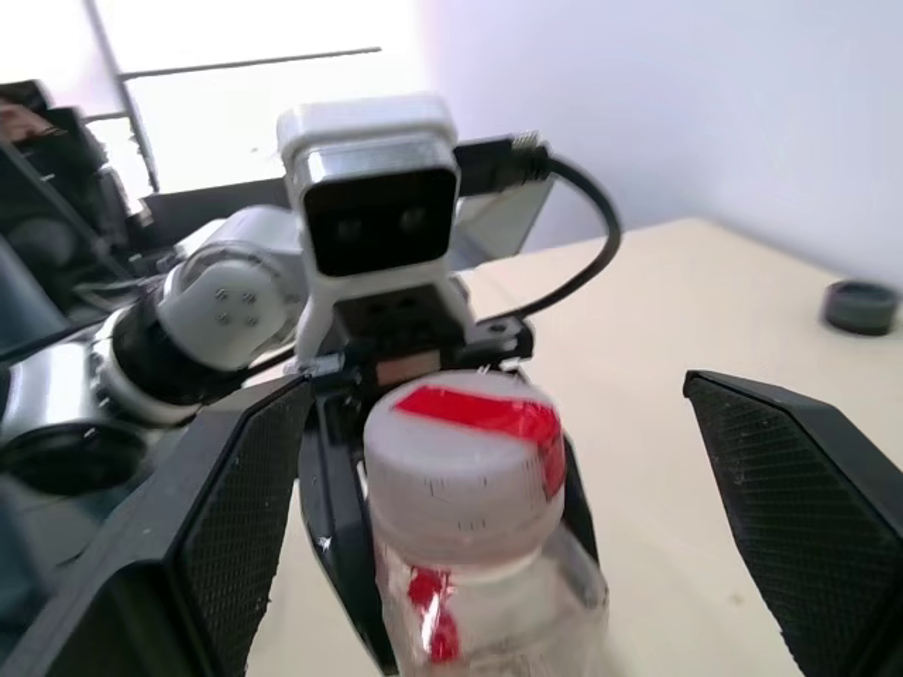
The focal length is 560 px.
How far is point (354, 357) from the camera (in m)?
0.16
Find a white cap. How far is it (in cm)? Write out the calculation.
Position in the image: (462, 444)
Edge pixels: (367, 468), (565, 468)
Apparent size = 565 − 367 = 198 px
Real size ≈ 3.5 cm
Distance = focal length × real size ÷ apparent size = 560 × 3.5 ÷ 198 = 9.9 cm
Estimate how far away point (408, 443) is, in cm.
9.8
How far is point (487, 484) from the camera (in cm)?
9.1
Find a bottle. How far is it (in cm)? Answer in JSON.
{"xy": [459, 539], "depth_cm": 9.4}
